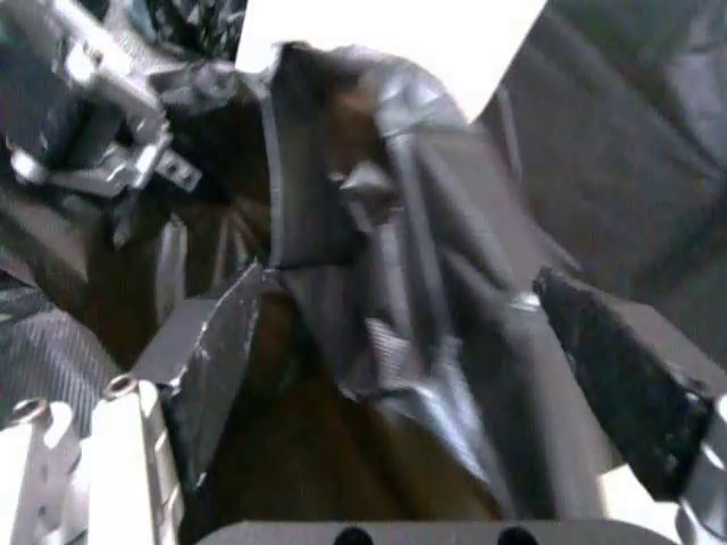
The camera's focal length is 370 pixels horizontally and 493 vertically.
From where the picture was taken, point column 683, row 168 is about 29 cm away.
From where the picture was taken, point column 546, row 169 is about 36 cm away.
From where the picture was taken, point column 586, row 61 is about 31 cm away.
